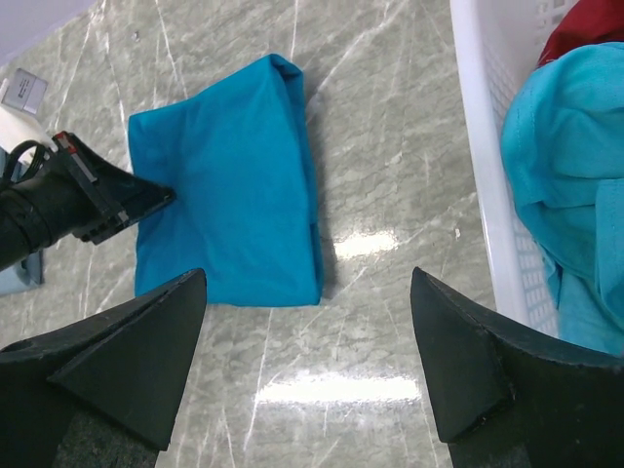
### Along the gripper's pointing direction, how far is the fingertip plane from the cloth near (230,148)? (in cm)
22.8

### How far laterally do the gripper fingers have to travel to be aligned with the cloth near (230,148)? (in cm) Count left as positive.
8.6

